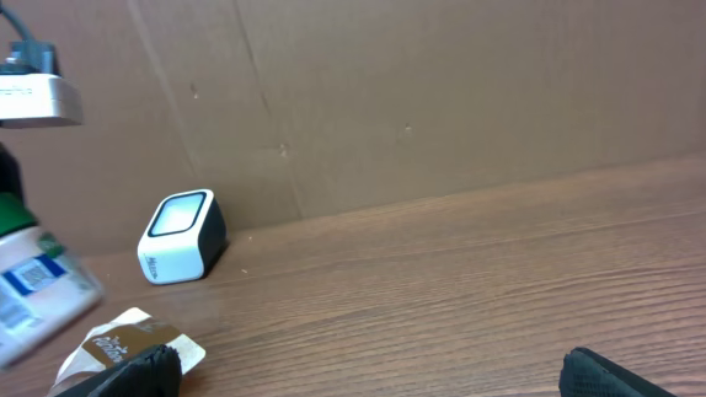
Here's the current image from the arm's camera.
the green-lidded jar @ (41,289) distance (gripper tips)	227 mm
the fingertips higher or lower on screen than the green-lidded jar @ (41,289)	lower
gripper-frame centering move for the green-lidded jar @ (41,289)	left by 188 mm; down by 57 mm
